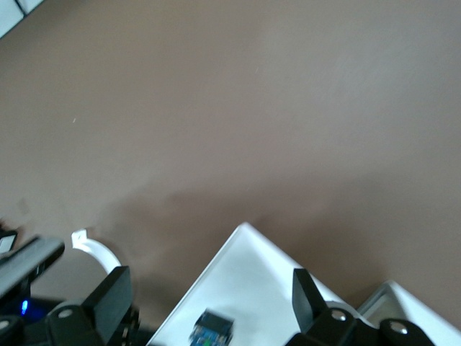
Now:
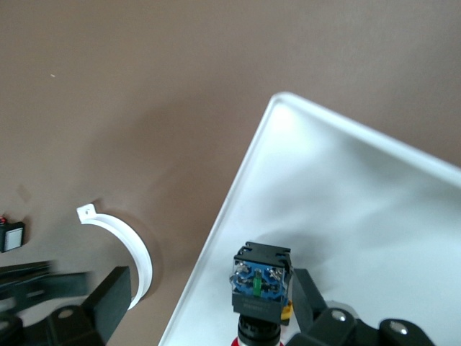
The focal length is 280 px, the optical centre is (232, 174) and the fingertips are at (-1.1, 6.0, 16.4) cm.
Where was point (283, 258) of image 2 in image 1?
[227, 328]
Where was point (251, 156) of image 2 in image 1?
[220, 254]
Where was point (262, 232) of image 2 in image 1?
[217, 303]
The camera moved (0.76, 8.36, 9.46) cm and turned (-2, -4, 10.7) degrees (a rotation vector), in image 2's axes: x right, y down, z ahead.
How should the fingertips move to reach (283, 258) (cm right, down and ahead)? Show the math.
In image 1: (227, 328)
Lens distortion: small
Without the rotation = (227, 328) rotated by (2, 4, -10.7) degrees = (274, 313)
Shift in y = 313 - 258 = 55 px
Pixels from centre = 313 - 174 = 139 px
Depth = (focal length · move down - pixels from centre · move ahead) / shift = (280 · 8.36 - 139 · 9.46) / 55 = (2340.8 - 1314.94) / 55 = 1025.86 / 55 = 18.7 cm
Right of the camera = (x - centre x) · depth / focal length = (283 - 232) · 18.7 / 280 = 3.4 cm
Down from the camera = (y - centre y) · depth / focal length = (258 - 174) · 18.7 / 280 = 5.6 cm
Offset = (right, down, depth) - fingertips = (3.4, 5.6, 18.7) - (-1.1, 6.0, 16.4) = (4.5, -0.4, 2.3) cm
If I closed now, would that point be between the fingertips? no
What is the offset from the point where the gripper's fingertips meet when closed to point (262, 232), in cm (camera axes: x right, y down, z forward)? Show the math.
In image 1: (217, 303)
Lens distortion: small
Without the rotation = (217, 303) rotated by (2, 4, -10.7) degrees = (260, 290)
Shift in y = 290 - 232 = 58 px
Pixels from centre = 290 - 174 = 116 px
Depth = (focal length · move down - pixels from centre · move ahead) / shift = (280 · 8.36 - 116 · 9.46) / 58 = (2340.8 - 1097.36) / 58 = 1243.44 / 58 = 21.4 cm
Right of the camera = (x - centre x) · depth / focal length = (262 - 232) · 21.4 / 280 = 2.3 cm
Down from the camera = (y - centre y) · depth / focal length = (232 - 174) · 21.4 / 280 = 4.4 cm
Offset = (right, down, depth) - fingertips = (2.3, 4.4, 21.4) - (-1.1, 6.0, 16.4) = (3.4, -1.6, 5.0) cm
If I closed now, would that point be between the fingertips? no
